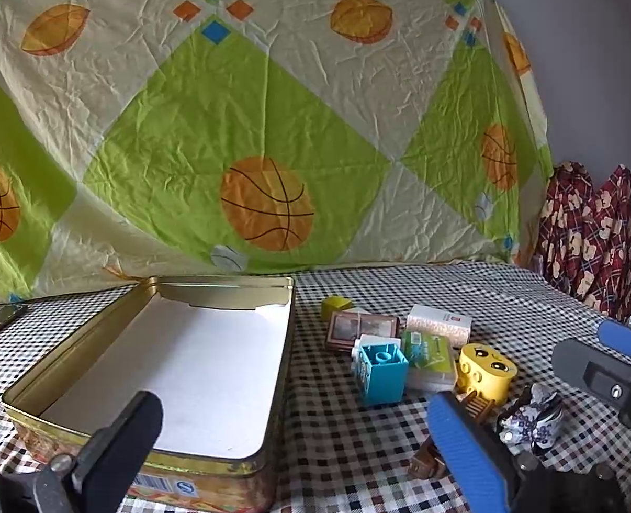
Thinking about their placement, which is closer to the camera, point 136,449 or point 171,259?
point 136,449

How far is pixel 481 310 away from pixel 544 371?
0.566 ft

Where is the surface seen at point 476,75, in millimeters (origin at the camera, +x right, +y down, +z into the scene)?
(375, -432, 589)

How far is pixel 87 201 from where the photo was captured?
43.0cm

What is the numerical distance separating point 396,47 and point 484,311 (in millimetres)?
510

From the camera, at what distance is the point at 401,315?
409 millimetres

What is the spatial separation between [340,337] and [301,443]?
13.5 centimetres

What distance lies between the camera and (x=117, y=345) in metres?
0.28

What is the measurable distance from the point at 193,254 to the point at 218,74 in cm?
30.6

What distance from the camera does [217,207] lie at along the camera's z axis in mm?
488

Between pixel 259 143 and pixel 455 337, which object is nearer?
pixel 455 337

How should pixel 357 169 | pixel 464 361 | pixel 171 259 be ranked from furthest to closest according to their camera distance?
pixel 357 169 → pixel 171 259 → pixel 464 361

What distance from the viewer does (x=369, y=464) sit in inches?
6.78

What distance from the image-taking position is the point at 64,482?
0.143ft

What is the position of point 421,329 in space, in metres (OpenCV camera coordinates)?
(0.122, 0.080, 0.343)

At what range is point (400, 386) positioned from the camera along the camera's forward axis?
22.8 cm

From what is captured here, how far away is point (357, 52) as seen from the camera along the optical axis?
50.3 centimetres

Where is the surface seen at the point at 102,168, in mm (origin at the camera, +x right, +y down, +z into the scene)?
(-331, -153, 415)

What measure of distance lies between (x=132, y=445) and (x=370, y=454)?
163 millimetres

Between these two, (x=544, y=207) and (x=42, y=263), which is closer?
(x=42, y=263)

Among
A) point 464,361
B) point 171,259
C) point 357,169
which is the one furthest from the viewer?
point 357,169

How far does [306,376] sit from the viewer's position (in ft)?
0.89

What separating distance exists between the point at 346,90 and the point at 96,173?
44.0cm
